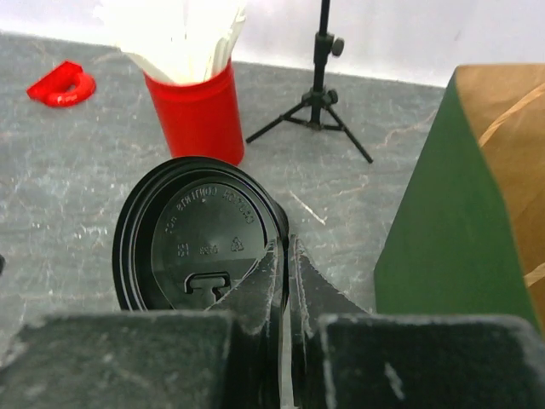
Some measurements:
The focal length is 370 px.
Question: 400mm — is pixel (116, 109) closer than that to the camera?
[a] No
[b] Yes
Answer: [a]

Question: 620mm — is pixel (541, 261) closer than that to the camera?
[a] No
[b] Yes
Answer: [b]

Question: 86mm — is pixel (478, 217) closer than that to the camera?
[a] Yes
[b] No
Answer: [b]

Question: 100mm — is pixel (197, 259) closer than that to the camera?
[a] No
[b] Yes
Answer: [a]

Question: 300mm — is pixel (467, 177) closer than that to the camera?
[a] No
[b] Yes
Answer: [b]

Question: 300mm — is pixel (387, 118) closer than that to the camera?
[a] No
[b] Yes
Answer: [a]

